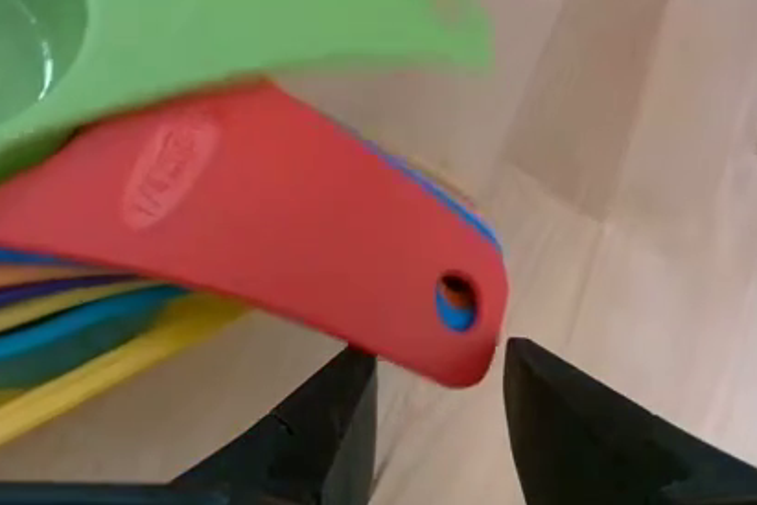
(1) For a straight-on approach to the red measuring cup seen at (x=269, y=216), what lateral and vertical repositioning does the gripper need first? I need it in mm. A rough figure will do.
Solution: Left 27 mm; up 30 mm.
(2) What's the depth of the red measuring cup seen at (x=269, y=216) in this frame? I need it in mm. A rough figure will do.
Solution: Around 92 mm.
